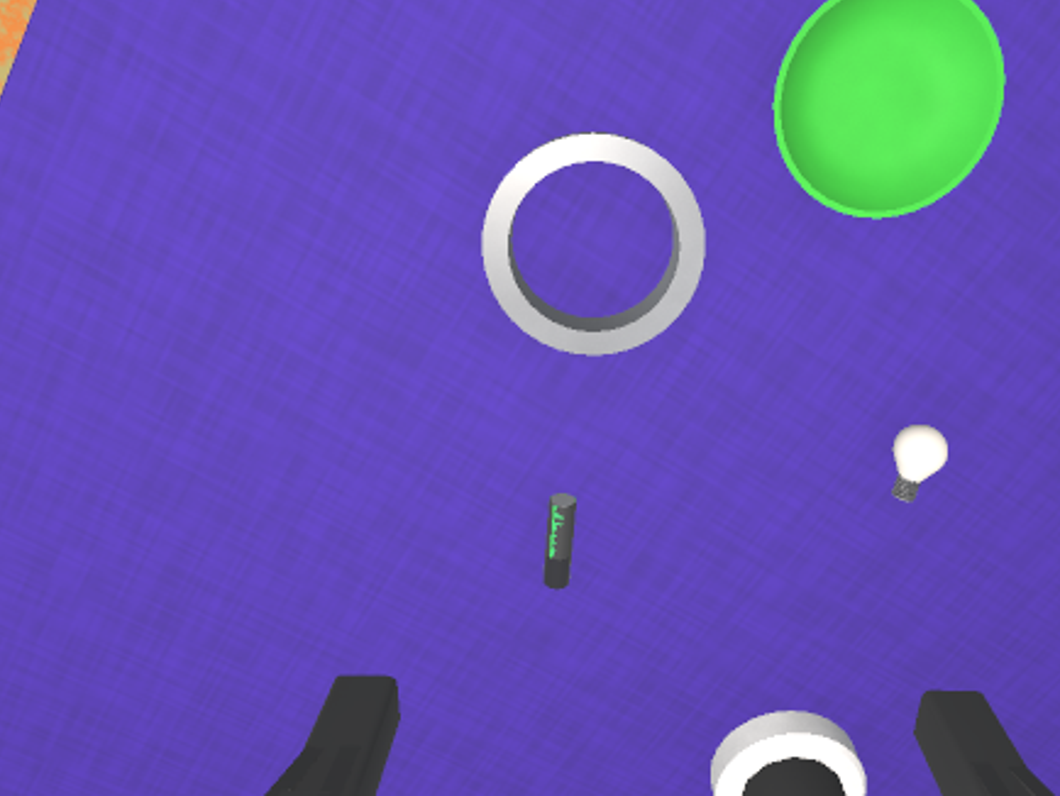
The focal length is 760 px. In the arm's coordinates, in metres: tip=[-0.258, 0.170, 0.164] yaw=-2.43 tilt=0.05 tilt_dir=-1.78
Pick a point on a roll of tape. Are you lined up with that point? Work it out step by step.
Roll of tape: at (626, 321)
Where the gripper would land: (602, 293)
Offset right in the picture: about 0.011 m
Offset up in the picture: about -0.009 m
Picture right, in the arm's axes = (cos(yaw), sin(yaw)) = (cos(-2.43), sin(-2.43)) = (-0.757, -0.653)
Picture up, in the arm's axes = (-sin(yaw), cos(yaw)) = (0.653, -0.757)
Move = offset right * picture right + offset up * picture up = 0.011 * (-0.757, -0.653) + (-0.009) * (0.653, -0.757) = (-0.014, 0.000) m
Goal = tip + move = (-0.258, 0.170) + (-0.014, 0.000) = (-0.272, 0.170) m
Distance to move = sqrt((-0.014)^2 + 0.000^2) = 0.014 m
Lined up (within 0.02 m)? 0.014 < 0.02, so yes
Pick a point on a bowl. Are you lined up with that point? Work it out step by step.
Bowl: at (890, 96)
Where the gripper would land: (602, 293)
Offset right in the picture: about 0.125 m
Offset up in the picture: about 0.093 m
Picture right, in the arm's axes = (cos(yaw), sin(yaw)) = (cos(-2.43), sin(-2.43)) = (-0.757, -0.653)
Picture up, in the arm's axes = (-sin(yaw), cos(yaw)) = (0.653, -0.757)
Move = offset right * picture right + offset up * picture up = 0.125 * (-0.757, -0.653) + 0.093 * (0.653, -0.757) = (-0.034, -0.152) m
Goal = tip + move = (-0.258, 0.170) + (-0.034, -0.152) = (-0.292, 0.018) m
Distance to move = sqrt((-0.034)^2 + (-0.152)^2) = 0.156 m
Lined up (within 0.02 m)? 0.156 >= 0.02, so no
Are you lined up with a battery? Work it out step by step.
Battery: at (560, 540)
Where the gripper would land: (602, 293)
Offset right in the picture: about -0.020 m
Offset up in the picture: about -0.128 m
Picture right, in the arm's axes = (cos(yaw), sin(yaw)) = (cos(-2.43), sin(-2.43)) = (-0.757, -0.653)
Picture up, in the arm's axes = (-sin(yaw), cos(yaw)) = (0.653, -0.757)
Move = offset right * picture right + offset up * picture up = -0.020 * (-0.757, -0.653) + (-0.128) * (0.653, -0.757) = (-0.068, 0.110) m
Goal = tip + move = (-0.258, 0.170) + (-0.068, 0.110) = (-0.326, 0.280) m
Distance to move = sqrt((-0.068)^2 + 0.110^2) = 0.129 m
Lined up (within 0.02 m)? 0.129 >= 0.02, so no
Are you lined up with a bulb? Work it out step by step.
Bulb: at (917, 457)
Where the gripper would land: (602, 293)
Offset right in the picture: about 0.155 m
Offset up in the picture: about -0.074 m
Picture right, in the arm's axes = (cos(yaw), sin(yaw)) = (cos(-2.43), sin(-2.43)) = (-0.757, -0.653)
Picture up, in the arm's axes = (-sin(yaw), cos(yaw)) = (0.653, -0.757)
Move = offset right * picture right + offset up * picture up = 0.155 * (-0.757, -0.653) + (-0.074) * (0.653, -0.757) = (-0.166, -0.045) m
Goal = tip + move = (-0.258, 0.170) + (-0.166, -0.045) = (-0.424, 0.125) m
Distance to move = sqrt((-0.166)^2 + (-0.045)^2) = 0.172 m
Lined up (within 0.02 m)? 0.172 >= 0.02, so no
